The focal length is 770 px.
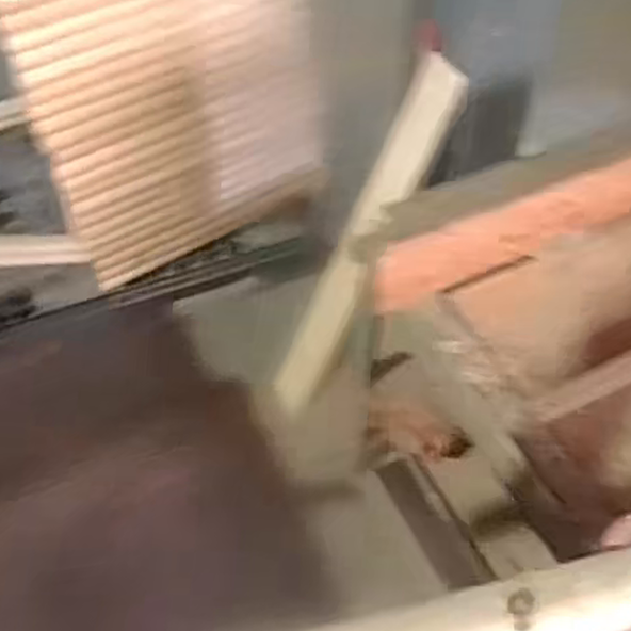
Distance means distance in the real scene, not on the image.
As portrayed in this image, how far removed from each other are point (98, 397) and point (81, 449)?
116 millimetres

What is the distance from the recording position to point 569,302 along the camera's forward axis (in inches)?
37.74

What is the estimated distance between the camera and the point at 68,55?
1.35 m

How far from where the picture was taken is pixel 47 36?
4.254 feet

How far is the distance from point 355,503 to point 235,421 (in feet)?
1.13

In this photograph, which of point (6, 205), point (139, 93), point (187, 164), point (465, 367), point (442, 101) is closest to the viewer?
point (465, 367)

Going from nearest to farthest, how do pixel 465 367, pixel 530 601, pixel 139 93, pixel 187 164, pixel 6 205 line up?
1. pixel 530 601
2. pixel 465 367
3. pixel 139 93
4. pixel 187 164
5. pixel 6 205

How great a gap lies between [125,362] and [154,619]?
1.743ft

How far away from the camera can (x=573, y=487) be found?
0.85 meters

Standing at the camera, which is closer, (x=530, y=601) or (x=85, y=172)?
(x=530, y=601)

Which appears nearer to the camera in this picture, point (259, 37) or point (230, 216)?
point (259, 37)

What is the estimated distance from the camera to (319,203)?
5.963ft

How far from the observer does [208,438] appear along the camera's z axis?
1.68m

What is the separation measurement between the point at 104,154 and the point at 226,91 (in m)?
0.28

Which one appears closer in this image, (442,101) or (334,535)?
(442,101)

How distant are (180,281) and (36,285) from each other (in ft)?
1.08

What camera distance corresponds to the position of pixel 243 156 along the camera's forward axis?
1.70 metres

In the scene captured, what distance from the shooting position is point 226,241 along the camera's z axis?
6.037ft

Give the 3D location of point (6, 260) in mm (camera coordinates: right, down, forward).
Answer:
(-708, -129, 1793)

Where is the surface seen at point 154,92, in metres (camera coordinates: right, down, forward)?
(-0.317, -0.442, 1.514)

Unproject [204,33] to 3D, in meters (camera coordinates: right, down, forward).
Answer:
(-0.216, -0.551, 1.490)

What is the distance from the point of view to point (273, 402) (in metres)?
1.65

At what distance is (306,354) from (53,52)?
0.72m
